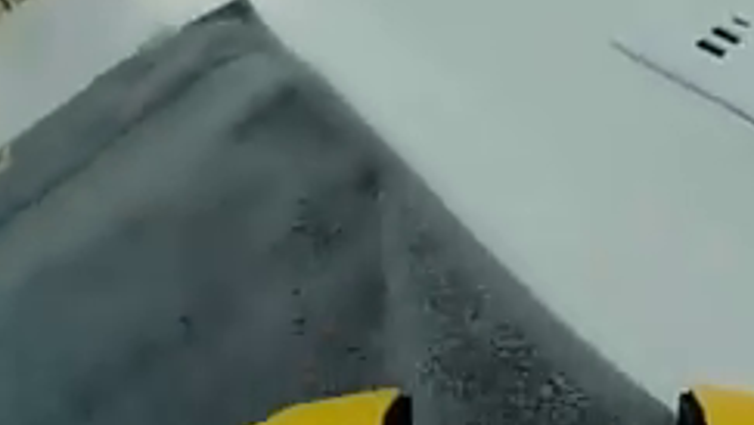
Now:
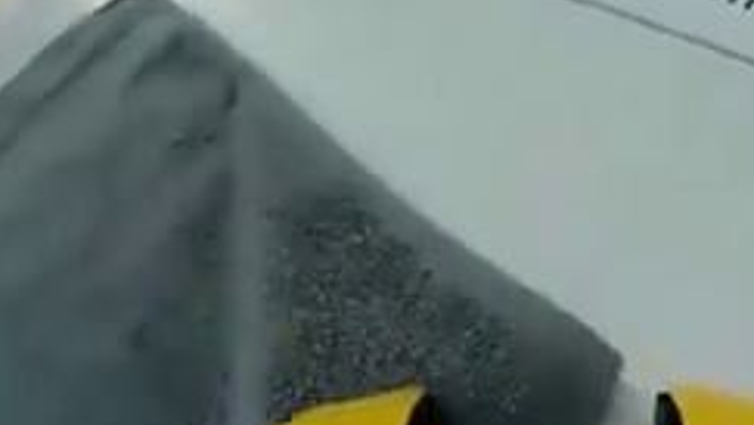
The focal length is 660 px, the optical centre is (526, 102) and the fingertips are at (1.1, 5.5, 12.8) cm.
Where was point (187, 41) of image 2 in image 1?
[289, 90]
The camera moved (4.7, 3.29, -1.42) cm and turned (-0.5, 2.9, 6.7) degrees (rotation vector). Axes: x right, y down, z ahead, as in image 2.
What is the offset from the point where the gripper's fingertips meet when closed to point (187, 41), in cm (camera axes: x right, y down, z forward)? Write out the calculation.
In image 1: (289, 90)
Lens distortion: too large to triangulate
Depth ≈ 27.8 cm
Right of the camera ≈ -15.8 cm
Down from the camera ≈ -2.8 cm
From the fingertips = (right, down, depth) − fingertips = (-15.8, -2.8, 27.8) − (1.1, 5.5, 12.8) = (-16.9, -8.3, 15.0) cm
Would closing now pinch that exact spot? no
